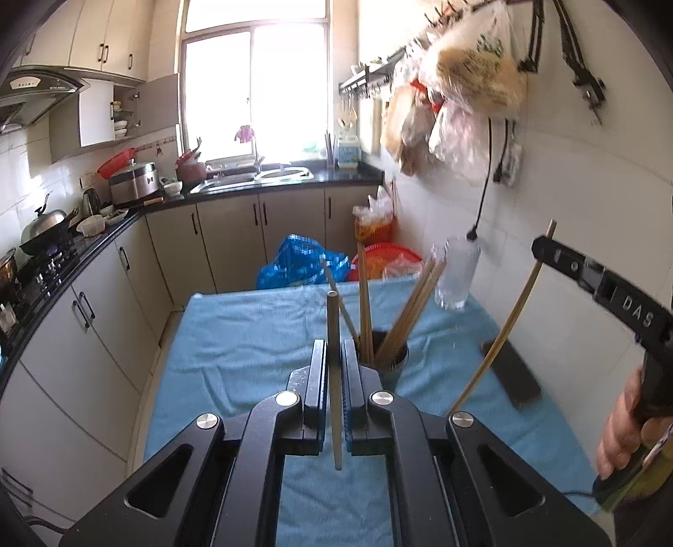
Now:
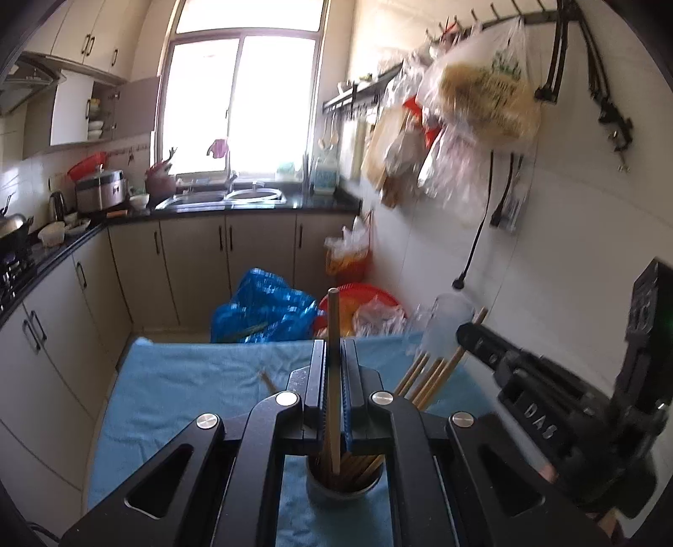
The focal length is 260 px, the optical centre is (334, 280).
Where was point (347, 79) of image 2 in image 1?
[358, 61]
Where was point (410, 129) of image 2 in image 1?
[420, 104]
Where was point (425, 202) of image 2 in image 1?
[438, 167]
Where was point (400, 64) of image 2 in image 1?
[404, 47]
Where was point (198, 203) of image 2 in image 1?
[230, 185]
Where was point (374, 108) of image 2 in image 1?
[387, 87]
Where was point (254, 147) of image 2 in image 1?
[277, 130]
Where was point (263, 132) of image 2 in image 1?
[284, 116]
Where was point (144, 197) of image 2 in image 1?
[177, 184]
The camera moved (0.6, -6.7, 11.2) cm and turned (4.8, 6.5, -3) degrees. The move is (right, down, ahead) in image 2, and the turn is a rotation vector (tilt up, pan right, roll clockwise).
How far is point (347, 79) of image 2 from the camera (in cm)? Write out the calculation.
Same point in image 1: (358, 61)
Lens distortion: too large to triangulate
Depth ~ 138.4 cm
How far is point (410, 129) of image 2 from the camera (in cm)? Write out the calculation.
Same point in image 1: (420, 104)
Lens distortion: too large to triangulate
Depth ~ 70.3 cm
